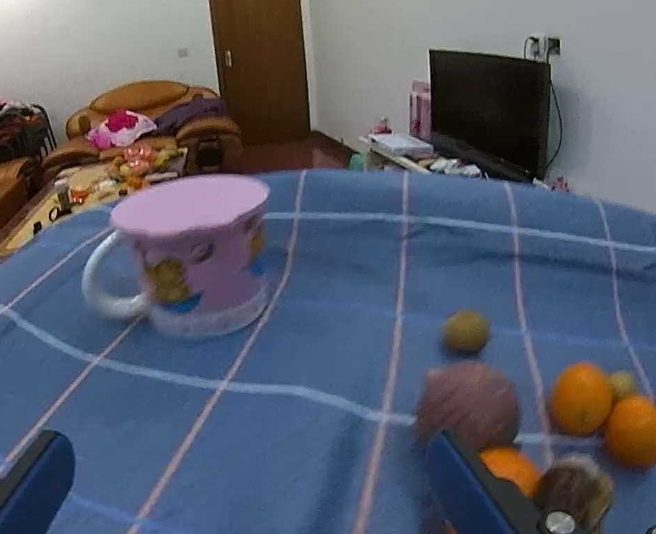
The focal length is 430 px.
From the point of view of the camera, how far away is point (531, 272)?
1.011 feet

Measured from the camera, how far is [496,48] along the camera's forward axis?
1704 millimetres

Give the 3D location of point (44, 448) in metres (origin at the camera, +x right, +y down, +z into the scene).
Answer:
(-0.064, 0.041, 0.076)

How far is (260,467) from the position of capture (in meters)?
0.174

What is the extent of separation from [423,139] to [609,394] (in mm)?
2179

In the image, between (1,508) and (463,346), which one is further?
(463,346)

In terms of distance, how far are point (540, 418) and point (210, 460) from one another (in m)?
0.175

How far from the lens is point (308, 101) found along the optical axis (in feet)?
14.058

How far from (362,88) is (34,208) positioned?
250.0 centimetres

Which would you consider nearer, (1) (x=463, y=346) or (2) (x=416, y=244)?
(1) (x=463, y=346)

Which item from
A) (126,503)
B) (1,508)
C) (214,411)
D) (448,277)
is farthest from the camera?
(448,277)

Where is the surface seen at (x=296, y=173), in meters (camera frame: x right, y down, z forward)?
(-0.027, -0.085, 0.386)

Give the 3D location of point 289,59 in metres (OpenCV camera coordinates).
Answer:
(-0.311, -2.117, 4.016)

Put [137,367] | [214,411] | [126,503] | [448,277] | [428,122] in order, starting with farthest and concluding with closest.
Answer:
[428,122] → [448,277] → [137,367] → [214,411] → [126,503]

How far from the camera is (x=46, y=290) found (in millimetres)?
273

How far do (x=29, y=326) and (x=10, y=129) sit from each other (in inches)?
151.05

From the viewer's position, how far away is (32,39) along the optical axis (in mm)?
2969

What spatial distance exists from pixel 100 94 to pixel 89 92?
114mm

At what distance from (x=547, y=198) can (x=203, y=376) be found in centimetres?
30.8

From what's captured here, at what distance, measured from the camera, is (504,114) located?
61.68 inches

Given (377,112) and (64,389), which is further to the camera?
(377,112)

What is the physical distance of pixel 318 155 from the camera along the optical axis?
3.939m

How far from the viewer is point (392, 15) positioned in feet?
8.144
